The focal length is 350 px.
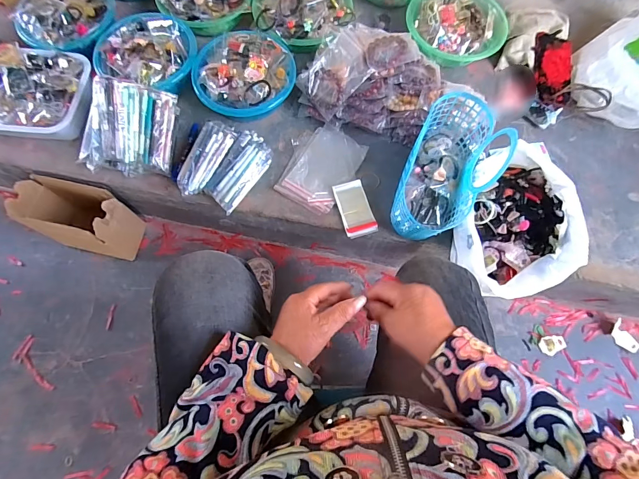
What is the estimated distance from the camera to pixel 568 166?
0.80 meters

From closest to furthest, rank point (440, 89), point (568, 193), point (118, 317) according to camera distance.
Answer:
point (568, 193) < point (440, 89) < point (118, 317)

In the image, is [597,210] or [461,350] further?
[597,210]

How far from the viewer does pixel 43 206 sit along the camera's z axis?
823mm

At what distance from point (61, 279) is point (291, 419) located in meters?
0.84

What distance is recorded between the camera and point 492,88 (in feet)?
2.89

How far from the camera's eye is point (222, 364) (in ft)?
1.15

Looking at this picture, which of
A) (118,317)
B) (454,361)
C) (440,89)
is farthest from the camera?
(118,317)

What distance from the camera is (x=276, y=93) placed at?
0.76 meters

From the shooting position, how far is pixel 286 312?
38.7 centimetres

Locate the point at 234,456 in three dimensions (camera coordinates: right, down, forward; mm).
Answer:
(-73, 187, 300)

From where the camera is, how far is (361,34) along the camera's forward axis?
0.83 metres

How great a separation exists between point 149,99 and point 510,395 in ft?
2.56

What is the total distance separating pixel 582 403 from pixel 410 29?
979mm

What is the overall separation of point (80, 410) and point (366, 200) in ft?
2.64

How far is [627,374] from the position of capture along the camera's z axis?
83.7 centimetres

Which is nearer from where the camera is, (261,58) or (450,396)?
(450,396)

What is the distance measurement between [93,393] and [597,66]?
142.0 cm

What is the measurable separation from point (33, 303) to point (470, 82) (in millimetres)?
1236

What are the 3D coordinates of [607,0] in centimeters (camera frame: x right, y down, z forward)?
(80.5, -66.7, 97.0)

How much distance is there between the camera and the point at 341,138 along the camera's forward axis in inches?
31.36

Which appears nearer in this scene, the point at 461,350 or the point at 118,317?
the point at 461,350

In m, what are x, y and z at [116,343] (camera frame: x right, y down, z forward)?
(-0.491, 0.252, 0.839)
